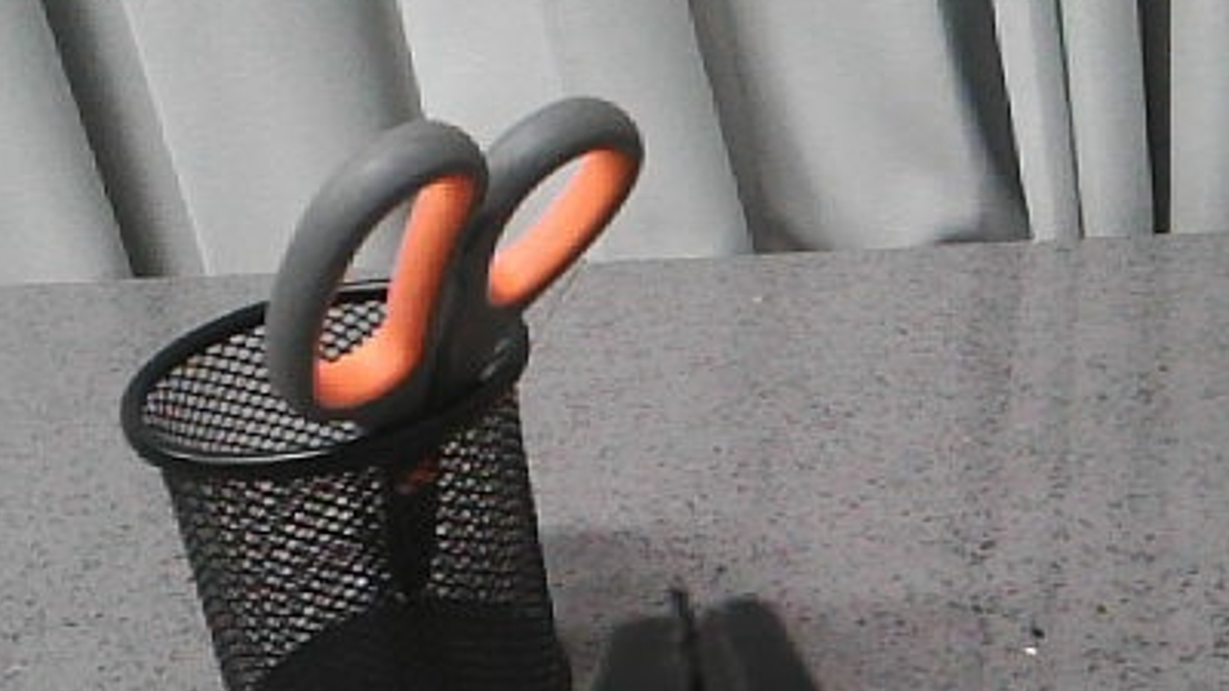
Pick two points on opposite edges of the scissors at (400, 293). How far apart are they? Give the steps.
True size: about 6.8 cm
Endpoints: (312, 417), (527, 118)
Size in pixels = sqrt((527 - 312)^2 + (417 - 118)^2) = 368 px
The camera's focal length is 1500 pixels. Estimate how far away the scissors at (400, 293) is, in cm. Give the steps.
Depth = focal length * true size / size in pixels = 1500 * 6.8 / 368 = 27.7 cm
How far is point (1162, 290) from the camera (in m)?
0.53
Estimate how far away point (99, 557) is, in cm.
45.5
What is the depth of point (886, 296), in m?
0.56
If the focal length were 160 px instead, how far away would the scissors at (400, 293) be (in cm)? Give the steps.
Depth = focal length * true size / size in pixels = 160 * 6.8 / 368 = 3.0 cm
